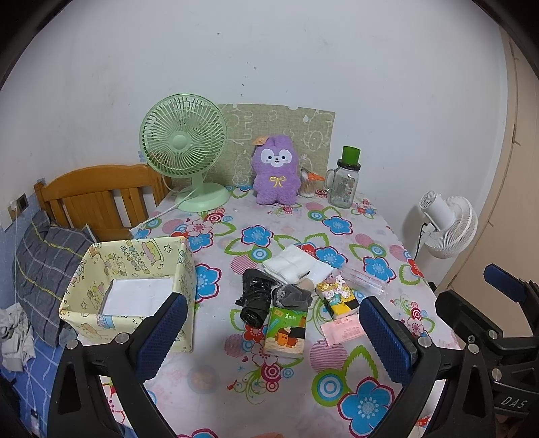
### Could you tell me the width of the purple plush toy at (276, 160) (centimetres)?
12.4 cm.

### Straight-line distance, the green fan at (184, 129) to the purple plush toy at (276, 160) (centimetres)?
27.6 cm.

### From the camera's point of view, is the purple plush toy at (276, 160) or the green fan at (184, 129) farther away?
The purple plush toy.

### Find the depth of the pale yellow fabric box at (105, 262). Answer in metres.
0.289 m.

